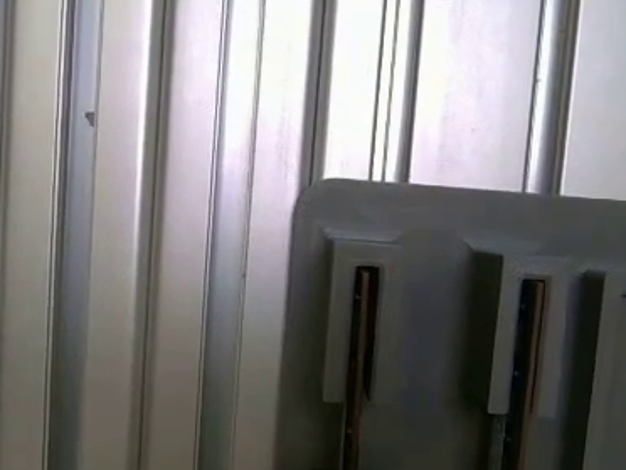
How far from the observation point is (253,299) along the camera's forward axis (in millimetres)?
169

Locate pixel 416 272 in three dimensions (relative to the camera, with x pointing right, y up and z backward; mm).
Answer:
(25, -9, -163)

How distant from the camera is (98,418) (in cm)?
16.9

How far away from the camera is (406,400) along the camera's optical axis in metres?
0.162

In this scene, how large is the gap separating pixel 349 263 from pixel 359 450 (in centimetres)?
4.5

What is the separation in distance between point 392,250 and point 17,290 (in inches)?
3.78

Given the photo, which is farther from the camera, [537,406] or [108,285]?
[108,285]

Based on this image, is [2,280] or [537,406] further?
[2,280]

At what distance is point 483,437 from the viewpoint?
16.3 centimetres

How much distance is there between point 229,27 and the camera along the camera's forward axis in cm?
17.0

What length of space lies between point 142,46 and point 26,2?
0.031 meters

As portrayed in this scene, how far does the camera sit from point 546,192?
0.173m

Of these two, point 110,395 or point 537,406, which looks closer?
point 537,406

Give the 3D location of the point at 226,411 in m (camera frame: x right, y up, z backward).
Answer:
(-0.023, -0.046, -0.170)

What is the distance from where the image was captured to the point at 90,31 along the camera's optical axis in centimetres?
17.0

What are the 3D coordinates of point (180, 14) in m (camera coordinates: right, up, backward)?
(-0.033, 0.055, -0.170)

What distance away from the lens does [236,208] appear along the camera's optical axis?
0.559ft

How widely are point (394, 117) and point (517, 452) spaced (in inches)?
3.42

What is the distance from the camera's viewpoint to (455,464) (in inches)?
6.42

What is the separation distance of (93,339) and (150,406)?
0.075 feet

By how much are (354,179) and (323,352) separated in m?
0.044
